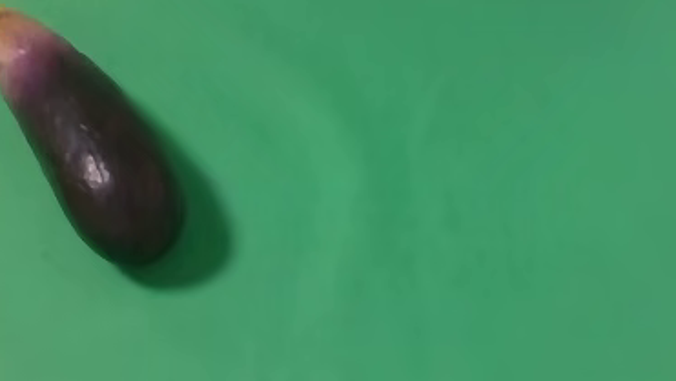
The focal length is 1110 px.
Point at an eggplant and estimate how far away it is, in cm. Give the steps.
Pixel: (82, 139)
Opposite edges: (32, 148), (124, 96)
Apparent span = √((124 − 32)² + (148 − 96)²) = 106 px
Actual span ≈ 3.9 cm
Depth = focal length × actual span ÷ apparent span = 1110 × 3.9 ÷ 106 = 40.8 cm
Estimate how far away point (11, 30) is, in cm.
44.9
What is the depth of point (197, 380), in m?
0.40
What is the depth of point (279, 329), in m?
0.41
